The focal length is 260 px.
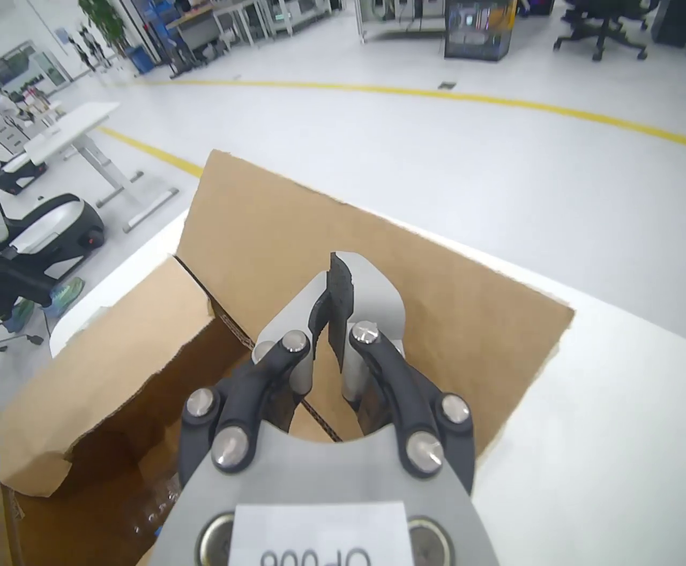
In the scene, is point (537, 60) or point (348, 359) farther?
point (537, 60)

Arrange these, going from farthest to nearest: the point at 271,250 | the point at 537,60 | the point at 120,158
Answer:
the point at 120,158 > the point at 537,60 > the point at 271,250

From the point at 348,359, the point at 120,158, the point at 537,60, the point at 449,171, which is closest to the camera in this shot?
the point at 348,359

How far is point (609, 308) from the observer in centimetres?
27.7

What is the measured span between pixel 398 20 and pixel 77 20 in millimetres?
6341

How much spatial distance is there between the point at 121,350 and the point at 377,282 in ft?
0.746

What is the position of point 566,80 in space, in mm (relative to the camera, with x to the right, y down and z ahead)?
(1589, -1334, 1561)

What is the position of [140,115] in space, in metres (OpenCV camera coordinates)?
(-2.485, -2.065, 3.150)

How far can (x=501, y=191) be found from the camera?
3.912ft

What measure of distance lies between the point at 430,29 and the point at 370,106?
1366 millimetres

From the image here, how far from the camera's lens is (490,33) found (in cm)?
178.5

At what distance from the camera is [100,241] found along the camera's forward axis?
1.712m

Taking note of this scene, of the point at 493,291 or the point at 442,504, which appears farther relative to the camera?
the point at 493,291

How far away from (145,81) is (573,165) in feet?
19.941

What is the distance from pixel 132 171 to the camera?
2.272 meters

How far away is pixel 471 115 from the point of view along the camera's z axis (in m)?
1.565

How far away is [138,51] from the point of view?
411.5 centimetres

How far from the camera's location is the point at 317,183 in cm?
155.7

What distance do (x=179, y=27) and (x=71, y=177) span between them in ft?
9.285

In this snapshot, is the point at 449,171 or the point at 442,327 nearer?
the point at 442,327

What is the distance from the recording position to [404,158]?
58.61 inches

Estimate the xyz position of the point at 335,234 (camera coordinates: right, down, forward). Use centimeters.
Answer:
(0.0, -2.5, 15.9)

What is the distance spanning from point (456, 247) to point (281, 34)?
5032 mm
